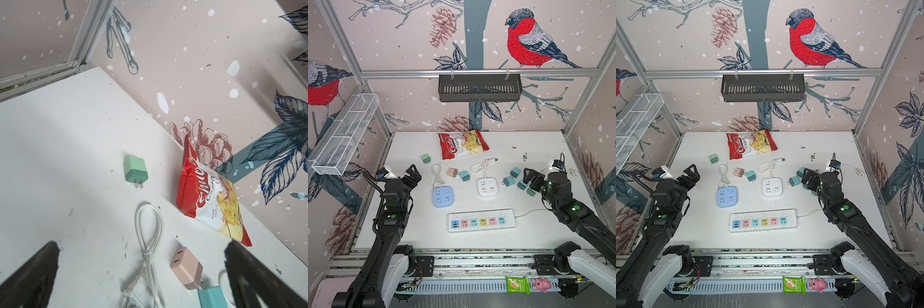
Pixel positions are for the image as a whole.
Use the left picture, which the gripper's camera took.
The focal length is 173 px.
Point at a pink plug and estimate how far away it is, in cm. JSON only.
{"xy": [186, 268], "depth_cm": 28.6}
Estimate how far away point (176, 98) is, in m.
0.524
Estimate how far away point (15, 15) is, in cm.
28.9
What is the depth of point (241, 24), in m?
0.400
